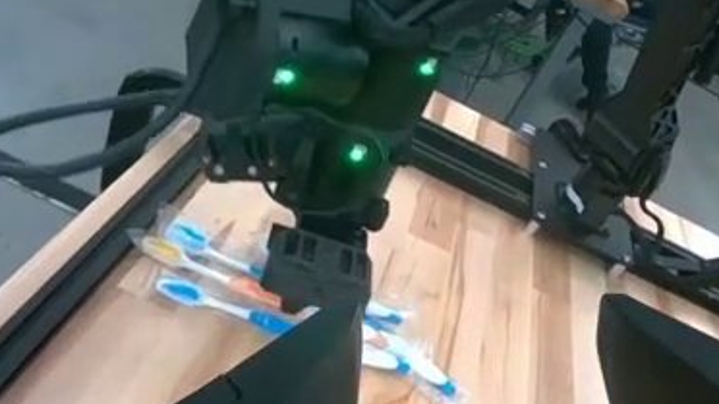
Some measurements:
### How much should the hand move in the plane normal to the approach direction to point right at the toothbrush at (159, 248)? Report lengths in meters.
Go 0.205 m left and 0.121 m down.

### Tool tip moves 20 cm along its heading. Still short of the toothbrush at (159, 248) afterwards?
yes

